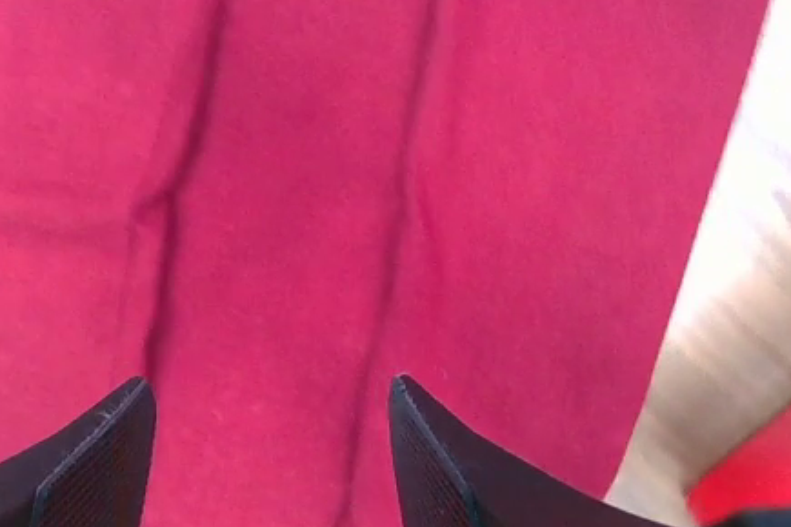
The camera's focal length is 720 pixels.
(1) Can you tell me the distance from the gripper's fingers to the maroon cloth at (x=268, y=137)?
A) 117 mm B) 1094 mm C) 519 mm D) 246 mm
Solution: A
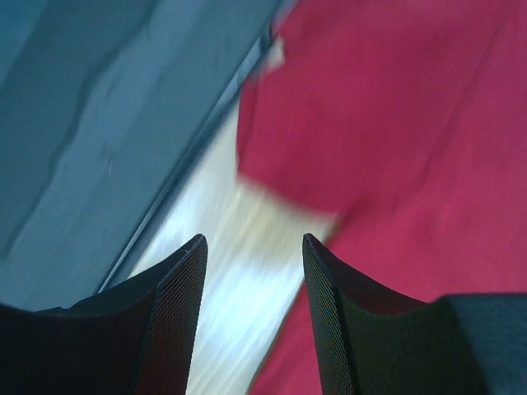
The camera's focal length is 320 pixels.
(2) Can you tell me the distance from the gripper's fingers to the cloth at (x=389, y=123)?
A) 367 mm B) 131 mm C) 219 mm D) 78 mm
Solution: B
